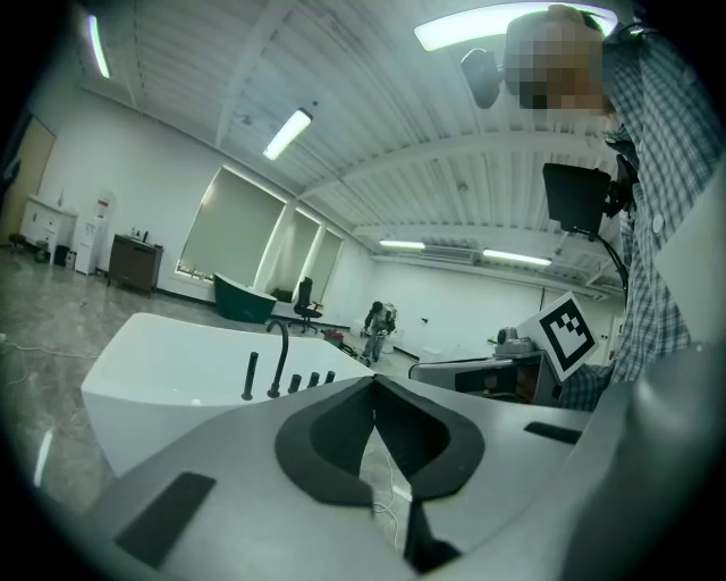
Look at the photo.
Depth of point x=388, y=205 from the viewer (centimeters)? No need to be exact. 357 centimetres
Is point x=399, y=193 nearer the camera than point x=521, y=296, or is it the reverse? point x=399, y=193
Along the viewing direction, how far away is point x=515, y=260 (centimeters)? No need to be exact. 358 centimetres
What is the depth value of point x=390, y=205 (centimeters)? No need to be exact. 354 centimetres
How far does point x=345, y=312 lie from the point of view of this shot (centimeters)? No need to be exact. 602 centimetres
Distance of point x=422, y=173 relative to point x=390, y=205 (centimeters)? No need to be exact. 129 centimetres
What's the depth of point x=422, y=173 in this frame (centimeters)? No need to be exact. 230 centimetres
